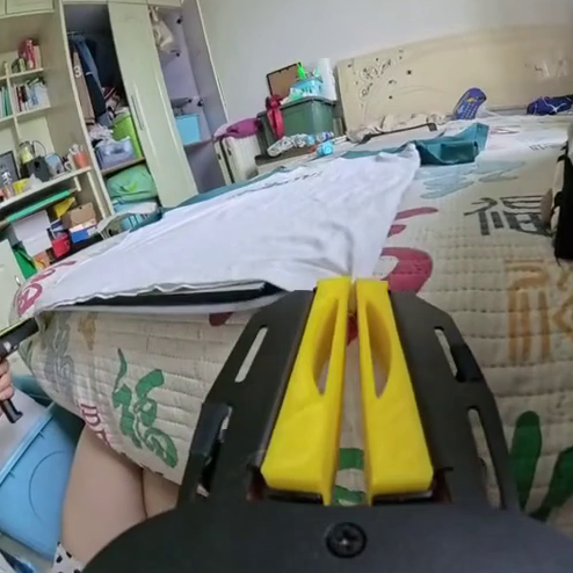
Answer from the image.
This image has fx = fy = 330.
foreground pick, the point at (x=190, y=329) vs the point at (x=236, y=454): the point at (x=236, y=454)
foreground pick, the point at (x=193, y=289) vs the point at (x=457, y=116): the point at (x=193, y=289)
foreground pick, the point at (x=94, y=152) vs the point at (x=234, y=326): the point at (x=234, y=326)
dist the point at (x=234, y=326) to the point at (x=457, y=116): 102.7 inches
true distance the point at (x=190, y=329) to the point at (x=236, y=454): 10.2 inches
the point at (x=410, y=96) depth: 90.7 inches
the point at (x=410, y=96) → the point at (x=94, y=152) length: 109.1 inches
